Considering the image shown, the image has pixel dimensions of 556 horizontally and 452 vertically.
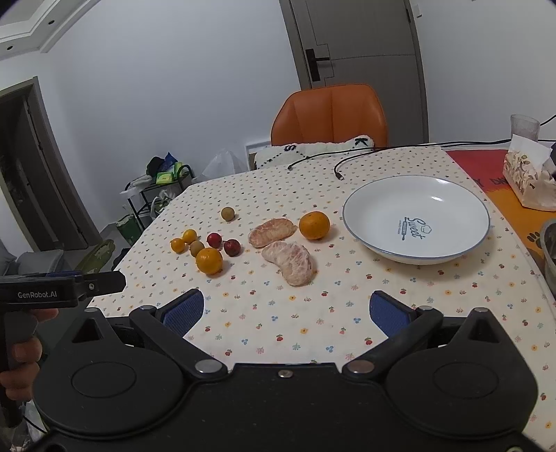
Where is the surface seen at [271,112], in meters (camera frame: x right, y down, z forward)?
(-0.101, -0.833, 1.723)

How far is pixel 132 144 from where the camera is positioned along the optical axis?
1929 mm

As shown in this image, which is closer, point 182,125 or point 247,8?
point 247,8

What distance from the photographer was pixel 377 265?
0.994ft

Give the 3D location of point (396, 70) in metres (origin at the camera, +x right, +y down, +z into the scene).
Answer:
(0.764, -1.097, 1.425)

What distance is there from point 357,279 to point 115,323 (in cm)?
26.4

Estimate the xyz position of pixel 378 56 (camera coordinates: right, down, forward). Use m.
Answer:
(0.626, -1.169, 1.392)

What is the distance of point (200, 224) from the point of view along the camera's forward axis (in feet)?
1.657

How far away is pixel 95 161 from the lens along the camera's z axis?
2043 millimetres

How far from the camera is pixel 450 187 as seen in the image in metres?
0.343

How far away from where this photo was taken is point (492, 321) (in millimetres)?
65

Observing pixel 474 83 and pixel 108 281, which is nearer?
pixel 108 281

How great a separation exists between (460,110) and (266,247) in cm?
138.9

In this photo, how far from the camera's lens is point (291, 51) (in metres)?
1.454

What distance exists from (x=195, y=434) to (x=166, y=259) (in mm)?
432

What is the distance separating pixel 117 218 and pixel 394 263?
9.488 feet

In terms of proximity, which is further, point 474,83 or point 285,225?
point 474,83

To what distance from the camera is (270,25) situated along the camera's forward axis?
4.436 feet

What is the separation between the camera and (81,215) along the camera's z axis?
2153mm

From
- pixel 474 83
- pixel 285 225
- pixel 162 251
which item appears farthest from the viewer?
pixel 474 83

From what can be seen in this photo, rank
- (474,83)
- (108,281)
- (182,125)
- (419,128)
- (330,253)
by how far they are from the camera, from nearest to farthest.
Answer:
(108,281) → (330,253) → (474,83) → (419,128) → (182,125)

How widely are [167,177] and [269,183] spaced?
1.553 m

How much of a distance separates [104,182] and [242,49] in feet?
6.192
